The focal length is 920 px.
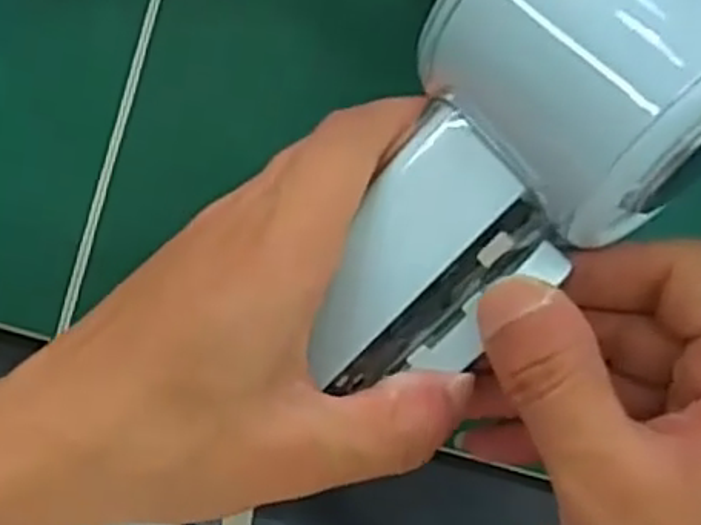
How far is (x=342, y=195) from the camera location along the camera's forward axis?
0.712ft

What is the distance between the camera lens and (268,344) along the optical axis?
20.0 cm

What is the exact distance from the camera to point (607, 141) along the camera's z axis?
0.624ft

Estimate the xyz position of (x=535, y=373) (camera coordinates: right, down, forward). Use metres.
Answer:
(0.039, 0.025, 0.201)

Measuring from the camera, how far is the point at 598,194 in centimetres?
19.5

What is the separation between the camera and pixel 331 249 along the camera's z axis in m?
0.216

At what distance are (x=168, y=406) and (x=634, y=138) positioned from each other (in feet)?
0.356

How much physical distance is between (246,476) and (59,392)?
0.050 metres

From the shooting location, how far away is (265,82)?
31.8 cm

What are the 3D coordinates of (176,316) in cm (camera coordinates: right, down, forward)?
(-4.0, 1.3, 20.4)

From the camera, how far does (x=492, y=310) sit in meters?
0.210

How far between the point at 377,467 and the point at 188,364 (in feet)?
0.160

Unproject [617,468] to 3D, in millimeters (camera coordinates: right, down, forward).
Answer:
(54, 43, 190)

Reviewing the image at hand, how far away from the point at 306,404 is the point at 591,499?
0.207 feet

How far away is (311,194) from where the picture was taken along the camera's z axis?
21.2 cm

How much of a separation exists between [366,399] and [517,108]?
7.0 centimetres

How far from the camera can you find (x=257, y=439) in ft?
0.650

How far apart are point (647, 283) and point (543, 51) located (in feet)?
0.186
